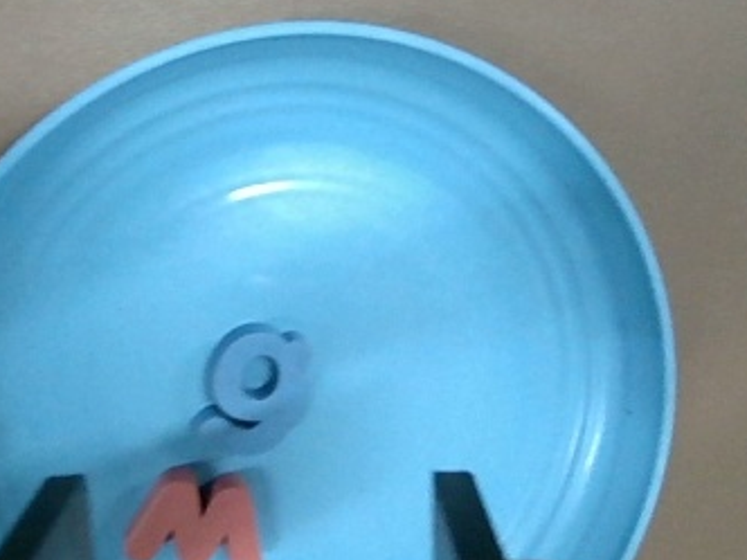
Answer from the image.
If the camera turned toward the red m-shaped letter and badly overshot, from which edge of the view would the red m-shaped letter leave, left or right?
Answer:
right
To fix the centring error on the red m-shaped letter, should the camera be rotated left or right?
Answer:
left
